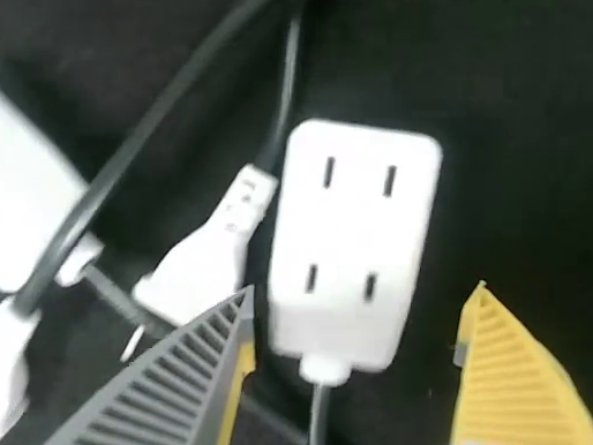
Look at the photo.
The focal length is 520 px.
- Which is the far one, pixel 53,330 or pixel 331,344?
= pixel 53,330
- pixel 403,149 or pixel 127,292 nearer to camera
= pixel 403,149
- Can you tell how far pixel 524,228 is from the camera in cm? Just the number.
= 12.2
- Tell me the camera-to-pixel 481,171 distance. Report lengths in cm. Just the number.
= 12.2
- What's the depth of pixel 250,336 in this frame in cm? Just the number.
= 11.6
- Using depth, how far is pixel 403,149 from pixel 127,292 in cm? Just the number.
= 7.5
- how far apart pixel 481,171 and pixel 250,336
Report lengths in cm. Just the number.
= 6.5
